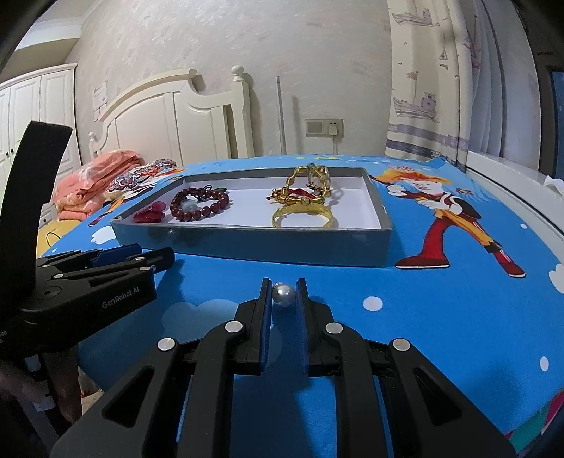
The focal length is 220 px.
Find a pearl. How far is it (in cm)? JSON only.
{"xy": [282, 293], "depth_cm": 12.0}
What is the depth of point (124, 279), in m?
0.085
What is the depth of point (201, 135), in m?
1.012
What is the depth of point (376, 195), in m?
0.194
